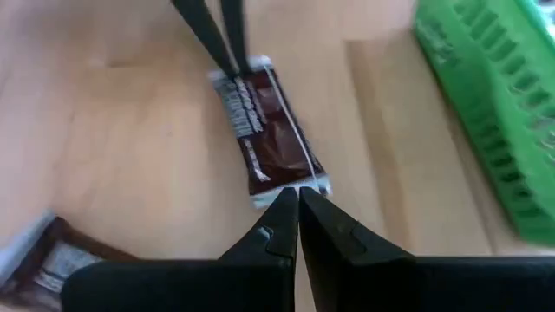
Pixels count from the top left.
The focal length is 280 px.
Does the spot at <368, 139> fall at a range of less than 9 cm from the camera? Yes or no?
No.
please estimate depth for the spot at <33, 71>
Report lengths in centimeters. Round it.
13 cm.
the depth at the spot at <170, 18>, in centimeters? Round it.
15 cm.
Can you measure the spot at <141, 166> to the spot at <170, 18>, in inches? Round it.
3 in.
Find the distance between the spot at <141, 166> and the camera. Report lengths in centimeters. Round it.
12 cm.
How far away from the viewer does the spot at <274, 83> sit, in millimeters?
131 mm.
